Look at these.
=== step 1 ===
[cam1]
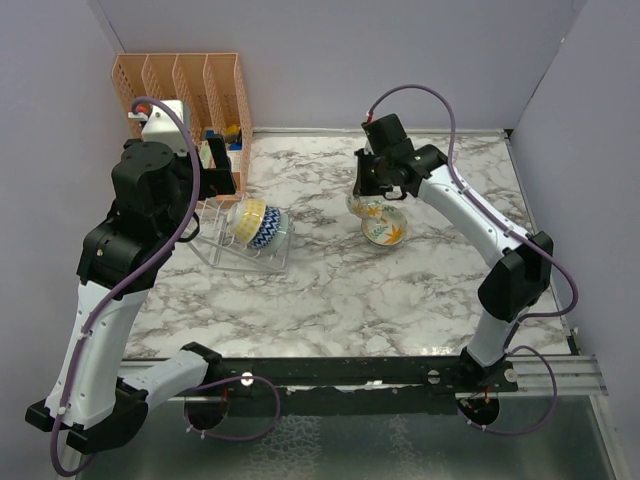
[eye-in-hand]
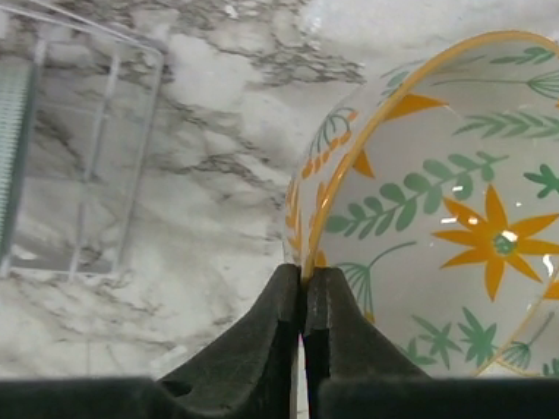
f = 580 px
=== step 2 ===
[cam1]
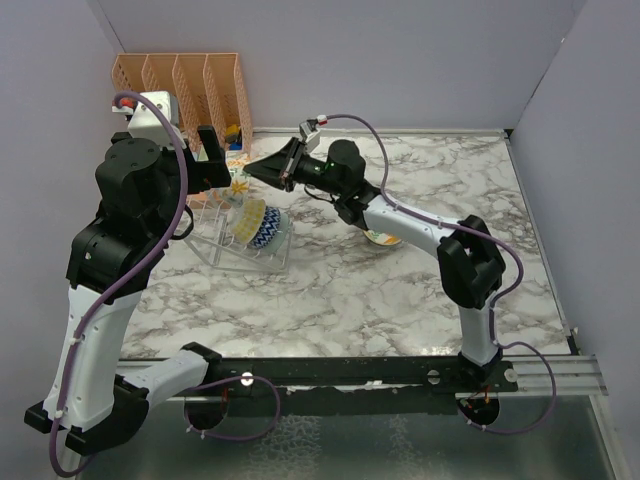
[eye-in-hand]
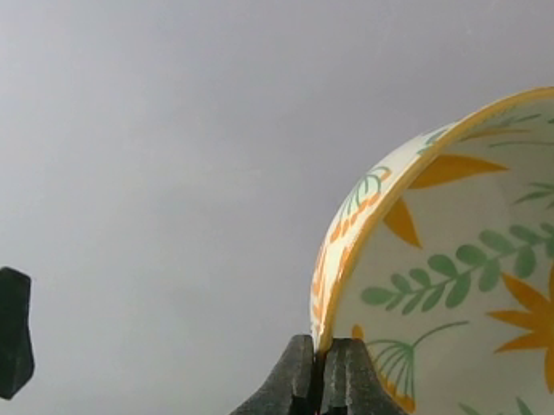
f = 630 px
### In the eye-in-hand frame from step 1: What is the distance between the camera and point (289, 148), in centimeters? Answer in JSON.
{"value_cm": 34.8}

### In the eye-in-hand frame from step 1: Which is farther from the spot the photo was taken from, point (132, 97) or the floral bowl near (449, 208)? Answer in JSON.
{"value": "point (132, 97)"}

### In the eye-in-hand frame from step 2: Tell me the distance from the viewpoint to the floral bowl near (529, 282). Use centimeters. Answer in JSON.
{"value_cm": 18.1}

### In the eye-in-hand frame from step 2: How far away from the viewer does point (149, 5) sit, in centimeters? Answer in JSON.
{"value_cm": 51.5}

